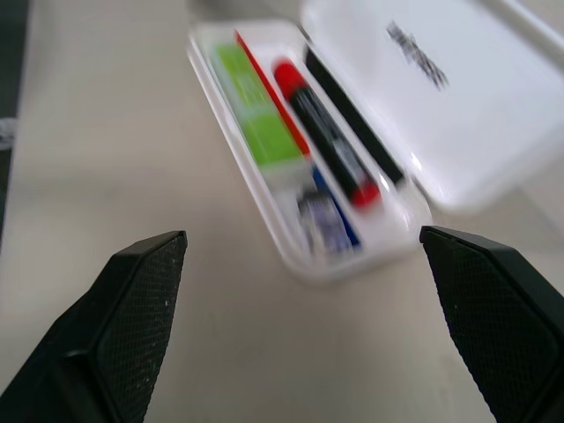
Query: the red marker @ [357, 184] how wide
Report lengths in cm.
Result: Somewhere near 1.8 centimeters.
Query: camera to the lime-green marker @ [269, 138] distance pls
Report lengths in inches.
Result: It's 8.1 inches away.
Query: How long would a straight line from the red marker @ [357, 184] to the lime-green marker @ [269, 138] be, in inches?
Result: approx 2.3 inches
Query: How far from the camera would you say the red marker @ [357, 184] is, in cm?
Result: About 19.5 centimeters.
